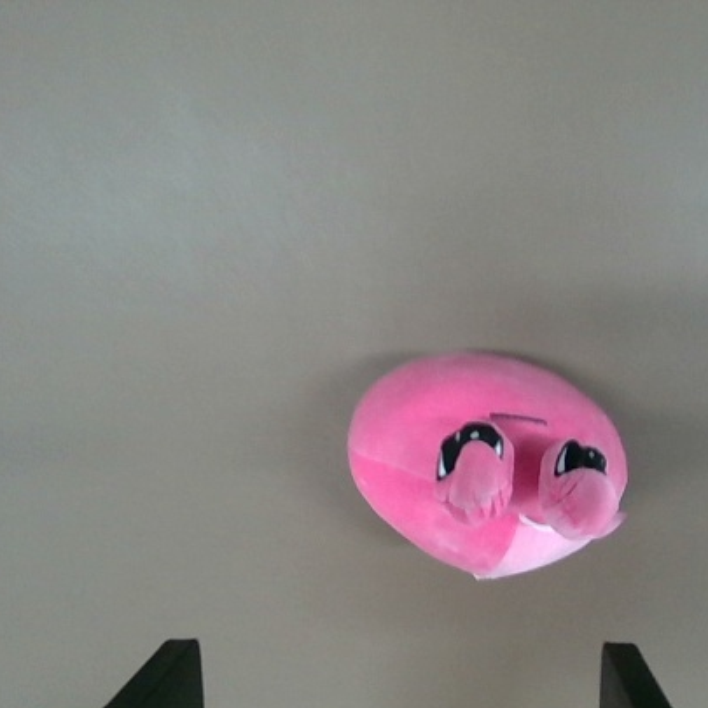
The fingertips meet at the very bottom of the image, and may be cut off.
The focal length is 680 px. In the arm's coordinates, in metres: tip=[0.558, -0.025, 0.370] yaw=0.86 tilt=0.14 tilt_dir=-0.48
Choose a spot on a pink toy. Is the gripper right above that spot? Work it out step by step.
Pink toy: at (483, 455)
Spot straight below the gripper: (413, 438)
Gap right in the image ~ 0.037 m
Gap up in the image ~ 0.004 m
Image right, in the arm's axes = (cos(yaw), sin(yaw)) = (cos(0.86), sin(0.86)) = (0.652, 0.758)
Image up, in the arm's axes = (-sin(yaw), cos(yaw)) = (-0.758, 0.652)
Move = gap right * image right + gap up * image up = 0.037 * (0.652, 0.758) + 0.004 * (-0.758, 0.652) = (0.021, 0.031) m
Goal = tip + move = (0.558, -0.025) + (0.021, 0.031) = (0.579, 0.006) m
Distance to move = sqrt(0.021**2 + 0.031**2) = 0.037 m
Lined up (within 0.02 m)? 0.037 >= 0.02, so no
